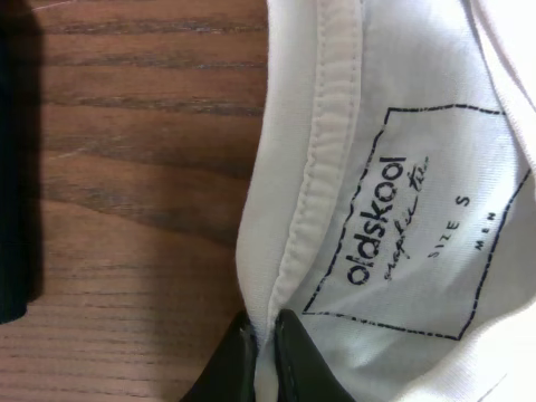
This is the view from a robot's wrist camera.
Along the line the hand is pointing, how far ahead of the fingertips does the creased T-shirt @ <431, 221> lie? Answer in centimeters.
~0.8 cm
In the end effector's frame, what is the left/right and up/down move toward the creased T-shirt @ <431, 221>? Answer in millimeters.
42 mm to the right and 28 mm up
